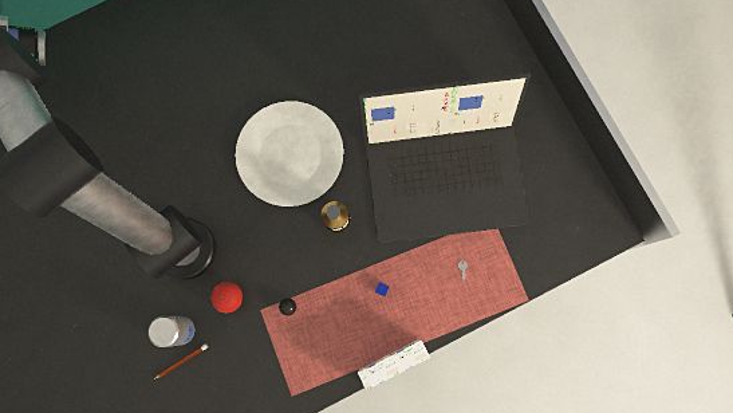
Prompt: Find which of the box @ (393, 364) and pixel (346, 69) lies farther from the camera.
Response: Pixel (346, 69) sits farther back.

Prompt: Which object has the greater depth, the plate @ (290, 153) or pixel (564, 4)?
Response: The more distant is pixel (564, 4).

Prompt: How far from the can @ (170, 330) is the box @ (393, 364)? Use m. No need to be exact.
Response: approx 0.5 m

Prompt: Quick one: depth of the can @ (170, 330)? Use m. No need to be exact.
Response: 1.3 m.

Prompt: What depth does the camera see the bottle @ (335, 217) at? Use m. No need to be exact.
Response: Approximately 1.4 m.

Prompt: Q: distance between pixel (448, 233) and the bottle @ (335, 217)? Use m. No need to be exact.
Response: I get 0.3 m.

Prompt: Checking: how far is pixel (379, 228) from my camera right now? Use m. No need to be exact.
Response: Roughly 1.5 m.

